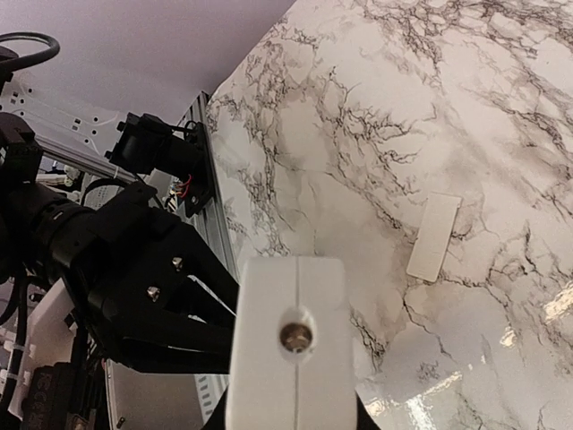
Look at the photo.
[INFO] camera range to the surface at (417, 100): 238 millimeters.
[INFO] camera range to the surface at (221, 141): 477 millimeters.
[INFO] camera range to the surface at (513, 297): 145 millimeters.
[INFO] camera range to the surface at (199, 406): 321 millimeters.
